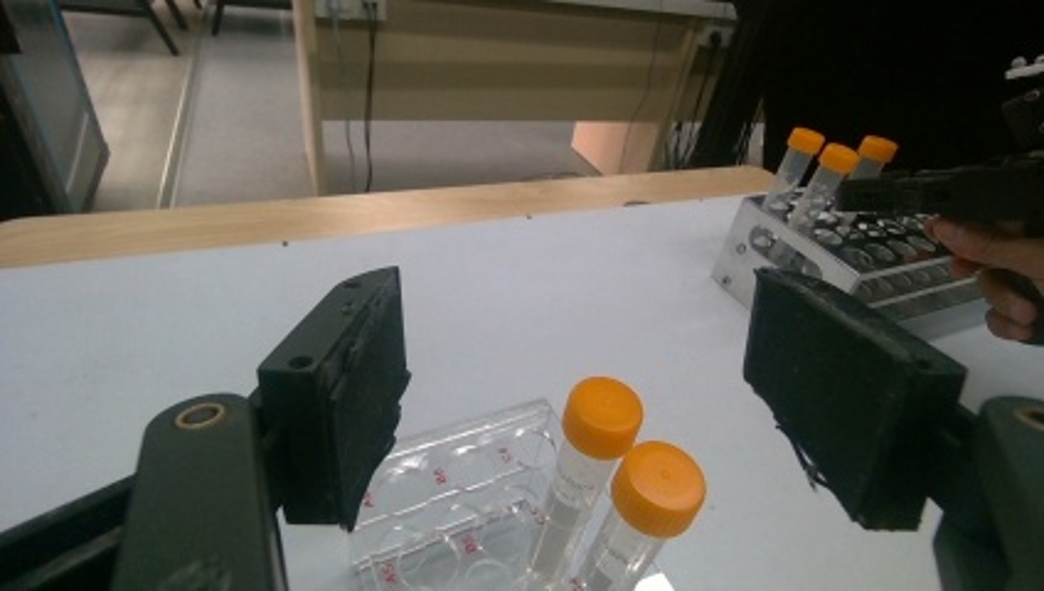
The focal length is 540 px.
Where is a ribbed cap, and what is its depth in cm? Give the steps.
Position in the image: (658, 488)
Edge pixels: (637, 530), (678, 448)
Size in pixels = √((678 - 637)² + (530 - 448)²) = 92 px
True size ≈ 2.2 cm
Distance = focal length × true size / size in pixels = 540 × 2.2 / 92 = 12.9 cm
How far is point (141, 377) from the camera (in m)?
0.276
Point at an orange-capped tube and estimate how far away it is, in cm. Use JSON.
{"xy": [604, 412], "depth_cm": 14.2}
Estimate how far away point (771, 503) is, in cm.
27.1
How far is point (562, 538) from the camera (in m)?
0.167
